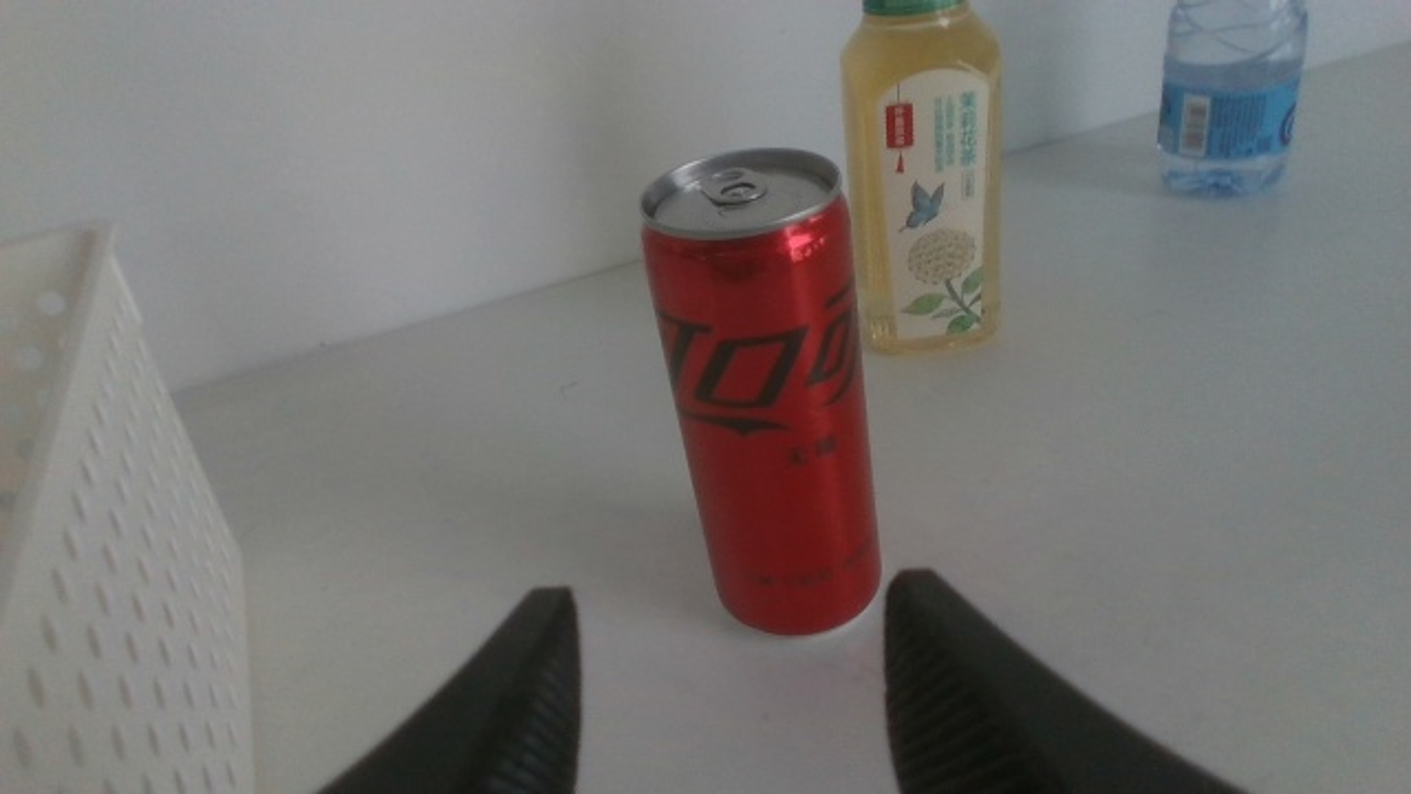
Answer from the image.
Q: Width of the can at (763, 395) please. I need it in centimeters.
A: 5.1 centimeters
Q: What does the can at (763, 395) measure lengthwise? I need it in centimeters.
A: 14.8 centimeters
